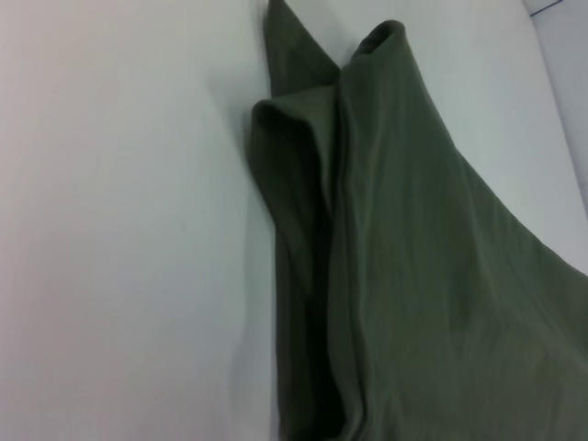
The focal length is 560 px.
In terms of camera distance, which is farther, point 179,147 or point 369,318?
point 369,318

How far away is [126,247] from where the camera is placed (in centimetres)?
16.0

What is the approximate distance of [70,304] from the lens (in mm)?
140

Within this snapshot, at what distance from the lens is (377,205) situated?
23.9 centimetres

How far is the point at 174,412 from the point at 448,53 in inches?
18.16

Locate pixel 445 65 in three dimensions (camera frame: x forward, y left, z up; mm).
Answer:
(502, -140, 142)

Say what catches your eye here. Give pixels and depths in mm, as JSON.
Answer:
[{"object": "shirt", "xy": [413, 275], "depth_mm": 252}]

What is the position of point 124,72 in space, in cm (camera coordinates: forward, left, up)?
(18.1, 5.2, 4.9)

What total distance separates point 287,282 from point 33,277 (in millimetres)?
97

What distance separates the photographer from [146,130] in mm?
180

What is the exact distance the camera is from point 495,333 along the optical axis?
0.301 meters

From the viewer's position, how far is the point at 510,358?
31.3cm

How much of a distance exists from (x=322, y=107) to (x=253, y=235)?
0.066 metres

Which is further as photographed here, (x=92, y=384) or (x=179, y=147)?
(x=179, y=147)

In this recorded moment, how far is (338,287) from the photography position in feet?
0.654

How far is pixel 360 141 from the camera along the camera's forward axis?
23.7cm

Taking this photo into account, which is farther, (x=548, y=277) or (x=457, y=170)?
(x=548, y=277)

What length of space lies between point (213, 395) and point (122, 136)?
0.273ft
